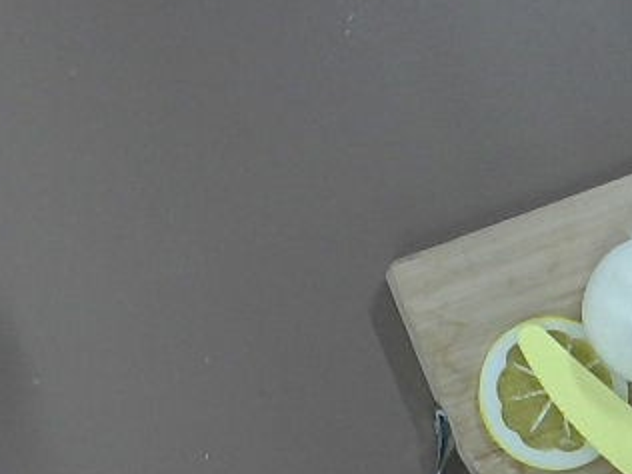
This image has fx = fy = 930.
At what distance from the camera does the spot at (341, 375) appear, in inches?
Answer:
15.3 inches
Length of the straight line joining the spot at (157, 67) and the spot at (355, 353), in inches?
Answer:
6.2 inches
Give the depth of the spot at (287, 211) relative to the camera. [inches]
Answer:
16.1 inches
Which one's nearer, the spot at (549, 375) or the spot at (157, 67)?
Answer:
the spot at (549, 375)
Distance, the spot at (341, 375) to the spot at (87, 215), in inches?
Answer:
5.2 inches
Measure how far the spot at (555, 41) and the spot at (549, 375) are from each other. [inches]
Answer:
6.2 inches
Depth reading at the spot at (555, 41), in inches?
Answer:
17.0 inches
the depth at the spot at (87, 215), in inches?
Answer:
16.0 inches
